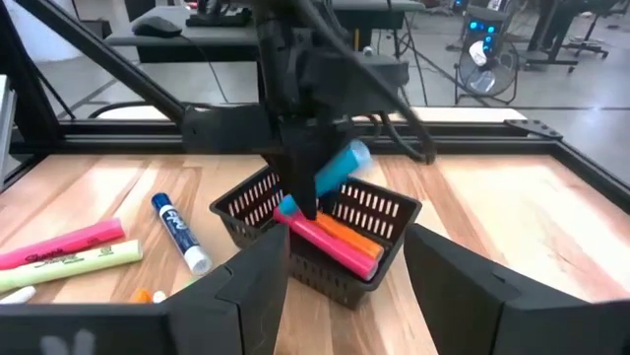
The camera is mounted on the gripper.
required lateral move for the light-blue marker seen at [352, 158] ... right
